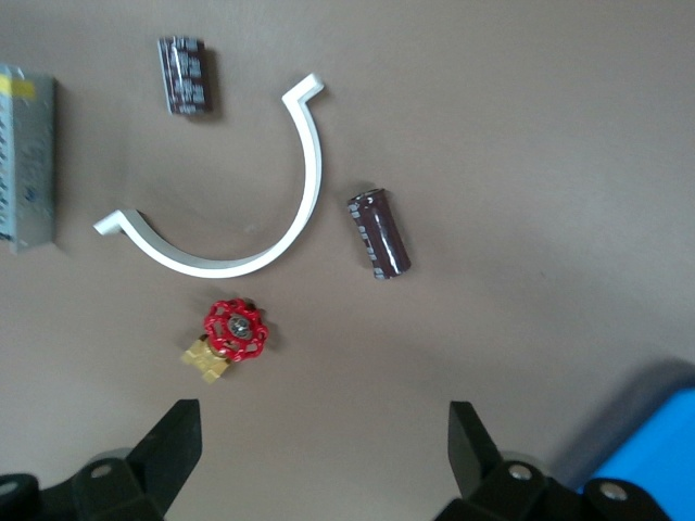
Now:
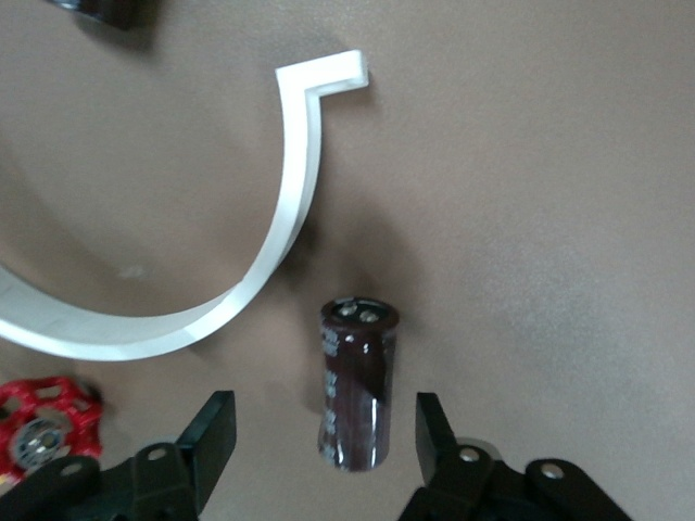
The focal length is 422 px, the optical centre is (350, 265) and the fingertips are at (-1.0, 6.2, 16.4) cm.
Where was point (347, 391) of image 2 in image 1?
[371, 232]
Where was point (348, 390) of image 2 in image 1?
[371, 231]
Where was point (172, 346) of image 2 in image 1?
[276, 255]
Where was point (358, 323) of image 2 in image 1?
[365, 198]
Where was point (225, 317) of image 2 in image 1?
[299, 225]
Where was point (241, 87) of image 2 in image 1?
[269, 115]
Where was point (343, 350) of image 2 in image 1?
[361, 212]
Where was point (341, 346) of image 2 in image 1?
[359, 208]
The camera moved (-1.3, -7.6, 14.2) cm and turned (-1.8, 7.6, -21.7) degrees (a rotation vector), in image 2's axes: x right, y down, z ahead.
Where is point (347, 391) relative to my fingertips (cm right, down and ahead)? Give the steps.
Match in image 1: (371, 232)
Lens distortion: small
Corrected for the turn = (371, 232) rotated by (1.8, -7.6, 21.7) degrees = (330, 219)
Disparity in y = 219 - 391 = -172 px
Pixels from centre = 219 - 265 = -46 px
Depth = (focal length × move down - pixels from centre × move ahead) / disparity = (422 × (-7.6) - (-46) × 14.2) / (-172) = (-3207.2 - (-653.2)) / (-172) = -2554 / (-172) = 14.8 cm
Right of the camera = (x - centre x) × depth / focal length = (347 - 350) × 14.8 / 422 = -0.1 cm
Down from the camera = (y - centre y) × depth / focal length = (391 - 265) × 14.8 / 422 = 4.4 cm
From the fingertips = (right, down, depth) - fingertips = (-0.1, 4.4, 14.8) - (-1.0, 6.2, 16.4) = (0.9, -1.8, -1.6) cm
Is that point where the fingertips would close? no
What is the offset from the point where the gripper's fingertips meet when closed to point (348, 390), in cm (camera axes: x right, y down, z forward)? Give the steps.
Match in image 1: (371, 231)
Lens distortion: small
Corrected for the turn = (371, 231) rotated by (1.8, -7.6, 21.7) degrees = (330, 218)
Disparity in y = 218 - 390 = -172 px
Pixels from centre = 218 - 265 = -47 px
Depth = (focal length × move down - pixels from centre × move ahead) / disparity = (422 × (-7.6) - (-47) × 14.2) / (-172) = (-3207.2 - (-667.4)) / (-172) = -2539.8 / (-172) = 14.8 cm
Right of the camera = (x - centre x) × depth / focal length = (348 - 350) × 14.8 / 422 = -0.1 cm
Down from the camera = (y - centre y) × depth / focal length = (390 - 265) × 14.8 / 422 = 4.4 cm
From the fingertips = (right, down, depth) - fingertips = (-0.1, 4.4, 14.8) - (-1.0, 6.2, 16.4) = (0.9, -1.8, -1.6) cm
Is that point where the fingertips would close? no
